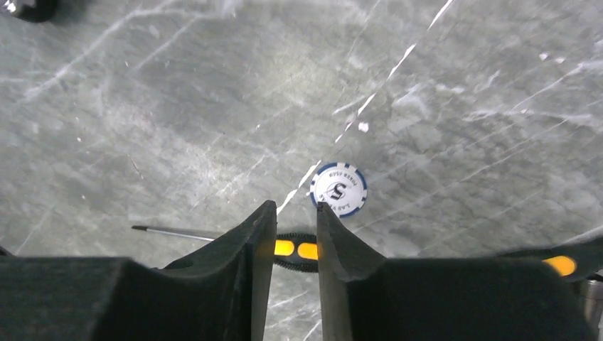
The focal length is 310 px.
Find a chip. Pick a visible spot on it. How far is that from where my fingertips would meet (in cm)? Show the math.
Where the fingertips would meet: pixel (295, 207), depth ≈ 14.9 cm
Chip: pixel (338, 186), depth ≈ 21.8 cm
Ahead = object depth − fingertip depth = 21.8 − 14.9 = 6.9 cm
Right of the fingertips ≈ 2.8 cm
Down from the fingertips ≈ -0.6 cm
Total distance = √(ahead² + right² + down²) = √(6.9² + 2.8² + (-0.6)²) = 7.5 cm
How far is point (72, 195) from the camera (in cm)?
23.6
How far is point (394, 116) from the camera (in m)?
0.209
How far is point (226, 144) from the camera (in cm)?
22.0
